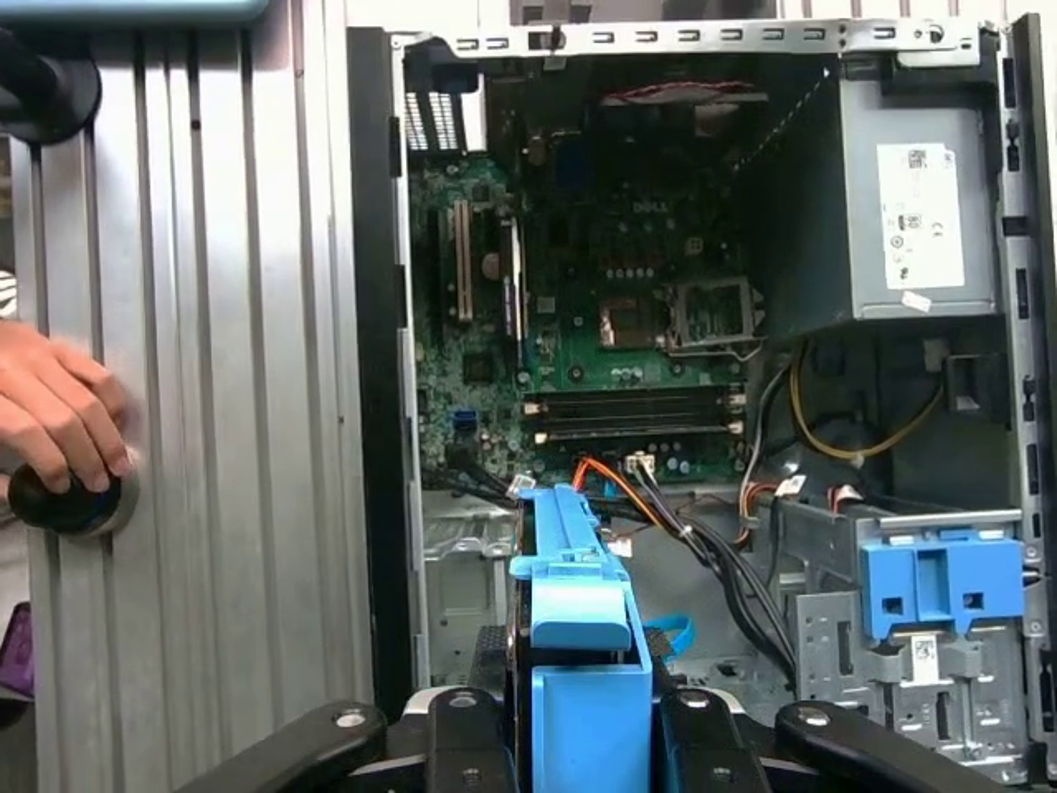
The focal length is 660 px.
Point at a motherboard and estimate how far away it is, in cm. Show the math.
Location: (585, 314)
Edge pixels: (582, 182), (586, 453)
Size in the image = √((586 - 582)² + (453 - 182)²) = 271 px
Actual size ≈ 19.9 cm
Distance from the camera = focal length · actual size / size in the image = 660 · 19.9 / 271 = 48.5 cm
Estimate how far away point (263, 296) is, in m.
0.49
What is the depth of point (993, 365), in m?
0.35
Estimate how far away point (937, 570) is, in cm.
33.7
